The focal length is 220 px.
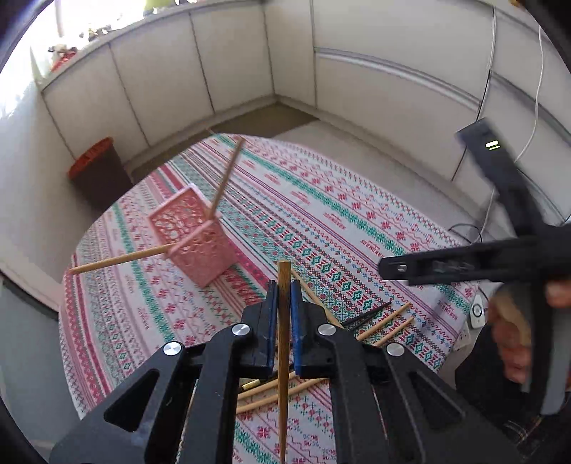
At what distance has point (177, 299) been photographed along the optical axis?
0.885 feet

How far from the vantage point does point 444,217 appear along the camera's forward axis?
632mm

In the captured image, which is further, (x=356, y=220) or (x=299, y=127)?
(x=299, y=127)

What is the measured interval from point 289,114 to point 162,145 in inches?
28.80

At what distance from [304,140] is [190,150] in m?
0.611

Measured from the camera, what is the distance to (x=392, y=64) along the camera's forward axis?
51.8 centimetres

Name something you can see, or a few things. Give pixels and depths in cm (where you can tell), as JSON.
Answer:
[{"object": "wooden chopstick", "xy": [284, 343]}, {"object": "pink perforated basket", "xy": [195, 236], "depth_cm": 20.5}, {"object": "orange lid", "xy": [92, 156]}]

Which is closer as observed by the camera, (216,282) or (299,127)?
(216,282)

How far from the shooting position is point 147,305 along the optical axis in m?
0.264

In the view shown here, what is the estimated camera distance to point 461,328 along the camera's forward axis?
204 millimetres

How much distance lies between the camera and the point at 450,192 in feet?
2.131

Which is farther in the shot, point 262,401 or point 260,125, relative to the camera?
point 260,125

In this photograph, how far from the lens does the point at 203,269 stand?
9.73 inches

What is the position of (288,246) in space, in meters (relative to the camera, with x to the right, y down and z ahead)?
(0.003, 0.019, 0.307)

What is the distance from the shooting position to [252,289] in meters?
0.274

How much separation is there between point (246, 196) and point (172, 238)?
0.564 ft

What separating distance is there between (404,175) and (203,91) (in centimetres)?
105.5

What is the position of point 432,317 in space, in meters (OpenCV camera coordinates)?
(0.190, 0.109, 0.223)
